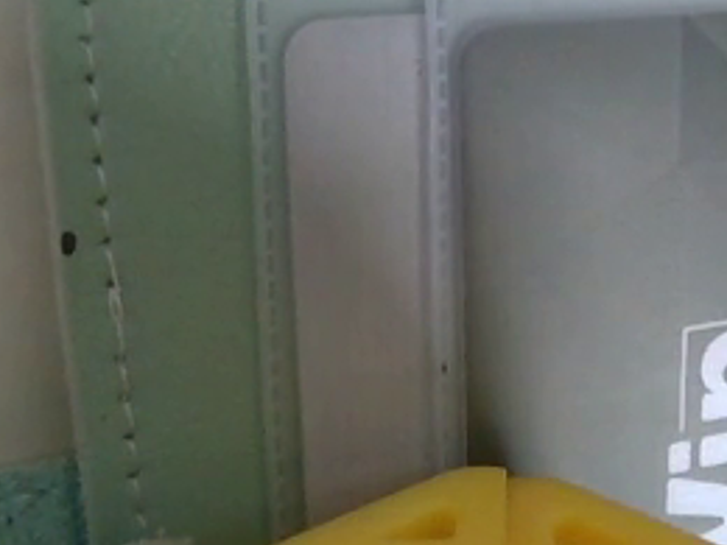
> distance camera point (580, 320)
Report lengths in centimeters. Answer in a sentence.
The photo places point (580, 320) at a depth of 9 cm.
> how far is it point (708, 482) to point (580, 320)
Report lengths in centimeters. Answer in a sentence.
The distance from point (708, 482) to point (580, 320) is 2 cm.
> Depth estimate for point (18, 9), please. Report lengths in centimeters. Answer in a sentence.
Measured from the camera, point (18, 9) is 8 cm away.
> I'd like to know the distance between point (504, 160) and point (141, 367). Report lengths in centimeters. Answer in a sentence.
Point (141, 367) lies at a distance from point (504, 160) of about 3 cm.
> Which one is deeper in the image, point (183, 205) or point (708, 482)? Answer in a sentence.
Of point (708, 482) and point (183, 205), the camera is farther from point (708, 482).
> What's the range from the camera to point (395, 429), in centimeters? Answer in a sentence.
Point (395, 429) lies at roughly 9 cm from the camera.
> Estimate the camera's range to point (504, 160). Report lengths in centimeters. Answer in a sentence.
Point (504, 160) lies at roughly 9 cm from the camera.
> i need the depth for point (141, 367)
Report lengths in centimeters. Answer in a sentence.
Looking through the camera, point (141, 367) is about 8 cm away.
